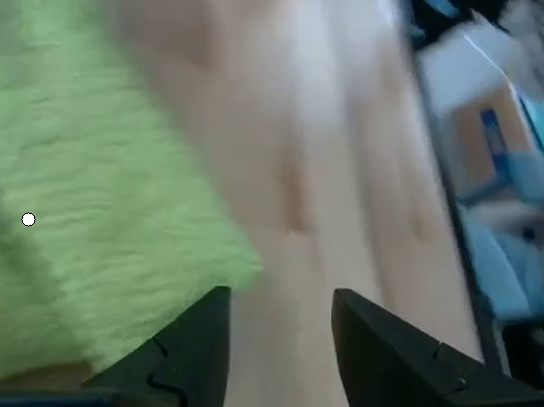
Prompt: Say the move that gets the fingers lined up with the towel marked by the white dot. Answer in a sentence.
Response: To aim the arm at the towel marked by the white dot, jog it 6.3 centimetres to the left and 2.5 centimetres up.

